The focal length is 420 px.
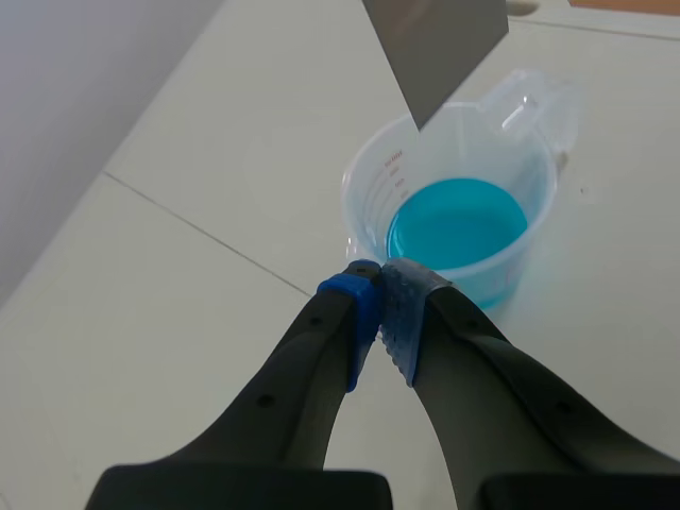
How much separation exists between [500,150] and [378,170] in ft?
0.207

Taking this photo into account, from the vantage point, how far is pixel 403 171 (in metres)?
0.236

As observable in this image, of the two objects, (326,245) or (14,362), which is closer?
(326,245)

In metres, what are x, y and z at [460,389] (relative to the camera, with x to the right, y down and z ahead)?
(0.023, 0.024, 0.080)

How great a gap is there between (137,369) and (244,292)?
0.103 metres

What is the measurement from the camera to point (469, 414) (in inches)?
3.05

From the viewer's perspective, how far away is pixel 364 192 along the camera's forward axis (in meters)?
0.219

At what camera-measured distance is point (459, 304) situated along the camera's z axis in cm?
9.1

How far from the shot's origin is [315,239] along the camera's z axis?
0.300 metres

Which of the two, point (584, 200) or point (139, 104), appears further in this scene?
point (139, 104)

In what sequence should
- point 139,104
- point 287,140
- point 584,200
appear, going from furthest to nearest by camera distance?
point 139,104 → point 287,140 → point 584,200

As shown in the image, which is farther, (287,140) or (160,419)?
(287,140)

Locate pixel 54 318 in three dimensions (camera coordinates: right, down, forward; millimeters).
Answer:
(-258, 49, 370)

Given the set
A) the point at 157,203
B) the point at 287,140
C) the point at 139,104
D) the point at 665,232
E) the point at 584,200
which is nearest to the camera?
the point at 665,232

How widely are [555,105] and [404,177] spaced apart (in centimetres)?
8.4

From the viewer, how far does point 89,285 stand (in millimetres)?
369

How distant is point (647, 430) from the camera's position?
193 mm

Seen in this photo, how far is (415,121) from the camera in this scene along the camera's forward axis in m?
0.205

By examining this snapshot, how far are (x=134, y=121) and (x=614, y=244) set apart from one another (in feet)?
1.908

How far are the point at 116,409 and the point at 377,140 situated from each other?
0.271 meters

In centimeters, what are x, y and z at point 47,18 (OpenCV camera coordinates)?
(-32.4, -26.8, 45.2)

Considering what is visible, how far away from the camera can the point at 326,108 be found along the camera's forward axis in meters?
0.343

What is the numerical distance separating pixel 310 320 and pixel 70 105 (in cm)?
56.3
